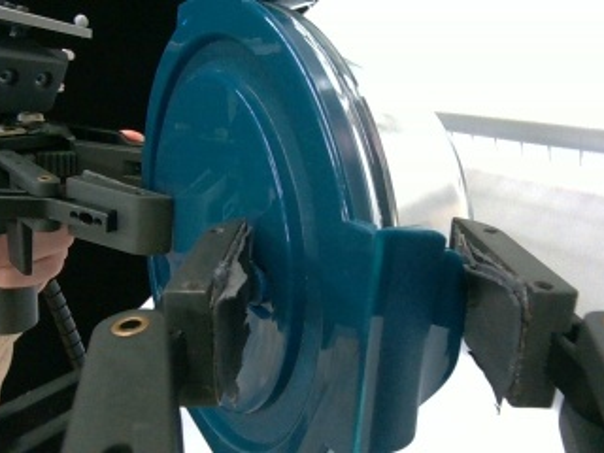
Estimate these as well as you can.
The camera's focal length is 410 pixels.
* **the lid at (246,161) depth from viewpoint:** 4.0 inches.
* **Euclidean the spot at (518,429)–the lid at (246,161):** 10.8 inches.
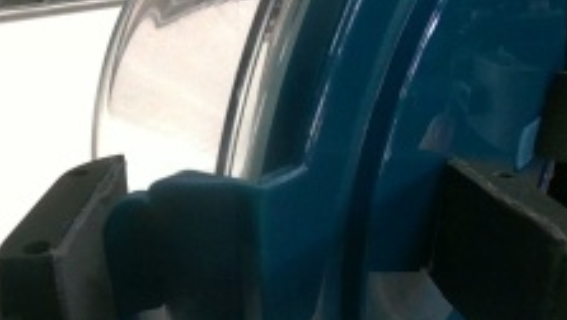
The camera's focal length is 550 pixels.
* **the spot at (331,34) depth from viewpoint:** 3.2 inches.
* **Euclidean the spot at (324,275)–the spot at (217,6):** 2.3 inches.
